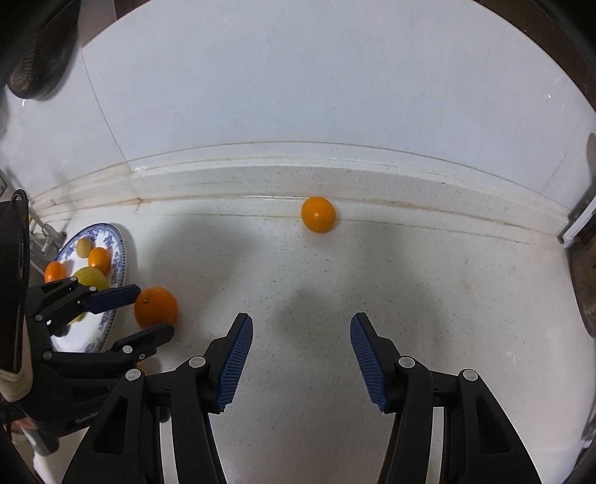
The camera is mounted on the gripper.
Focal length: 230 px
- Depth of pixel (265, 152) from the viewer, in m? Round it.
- 0.22 m
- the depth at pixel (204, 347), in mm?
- 167 mm
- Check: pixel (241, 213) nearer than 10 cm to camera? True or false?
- false
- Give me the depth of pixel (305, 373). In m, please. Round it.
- 0.16 m
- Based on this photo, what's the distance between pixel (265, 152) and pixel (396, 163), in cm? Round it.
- 13 cm
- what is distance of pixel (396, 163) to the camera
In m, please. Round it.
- 0.21 m
